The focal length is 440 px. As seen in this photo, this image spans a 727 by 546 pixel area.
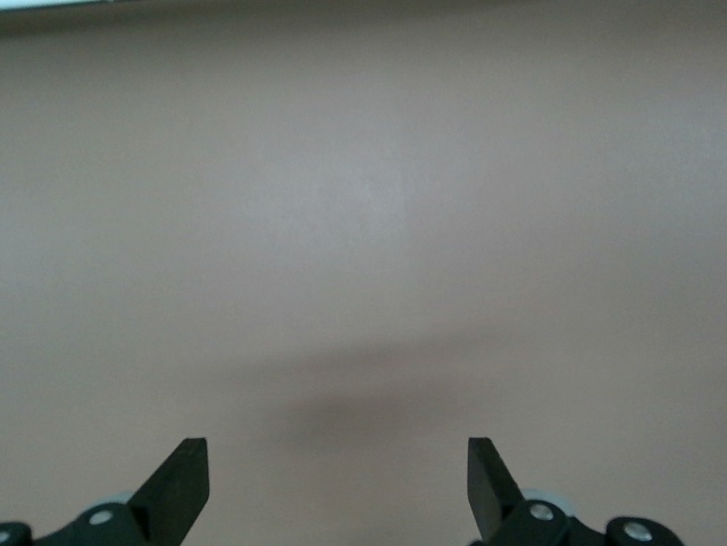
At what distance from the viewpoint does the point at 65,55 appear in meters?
0.56

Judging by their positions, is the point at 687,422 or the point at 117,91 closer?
the point at 117,91

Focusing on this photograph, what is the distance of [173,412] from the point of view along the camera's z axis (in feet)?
1.90

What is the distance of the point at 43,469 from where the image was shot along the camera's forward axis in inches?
22.78

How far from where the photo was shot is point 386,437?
58.8cm

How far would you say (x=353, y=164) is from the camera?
571 millimetres

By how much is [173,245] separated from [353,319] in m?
0.25

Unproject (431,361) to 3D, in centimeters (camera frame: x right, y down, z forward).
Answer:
(8.5, 11.0, 58.5)

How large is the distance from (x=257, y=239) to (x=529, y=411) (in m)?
0.43

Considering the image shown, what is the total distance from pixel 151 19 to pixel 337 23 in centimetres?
23.7

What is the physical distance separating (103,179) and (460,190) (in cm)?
46.3

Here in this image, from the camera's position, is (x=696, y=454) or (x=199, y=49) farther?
(x=696, y=454)

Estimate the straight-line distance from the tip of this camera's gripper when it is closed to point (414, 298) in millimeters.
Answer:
425

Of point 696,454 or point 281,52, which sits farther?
point 696,454

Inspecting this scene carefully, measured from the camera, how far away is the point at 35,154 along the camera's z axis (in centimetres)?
56.1

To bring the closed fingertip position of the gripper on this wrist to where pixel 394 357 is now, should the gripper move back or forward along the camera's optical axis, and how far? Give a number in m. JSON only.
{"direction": "forward", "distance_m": 0.420}

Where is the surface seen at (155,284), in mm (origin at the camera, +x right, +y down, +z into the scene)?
(-277, 9, 572)

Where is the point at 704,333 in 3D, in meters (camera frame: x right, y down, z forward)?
(0.459, 0.076, 0.593)

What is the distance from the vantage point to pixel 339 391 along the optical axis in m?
0.58

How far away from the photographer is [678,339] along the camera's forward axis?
593 millimetres

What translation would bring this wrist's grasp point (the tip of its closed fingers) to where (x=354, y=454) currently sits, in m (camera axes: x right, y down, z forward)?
(-0.006, 0.174, 0.424)

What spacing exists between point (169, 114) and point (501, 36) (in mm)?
441

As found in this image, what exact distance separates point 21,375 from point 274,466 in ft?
1.16

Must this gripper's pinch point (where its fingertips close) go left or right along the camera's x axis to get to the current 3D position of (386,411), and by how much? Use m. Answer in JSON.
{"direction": "right", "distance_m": 0.037}

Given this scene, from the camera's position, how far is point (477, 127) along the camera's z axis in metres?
0.57
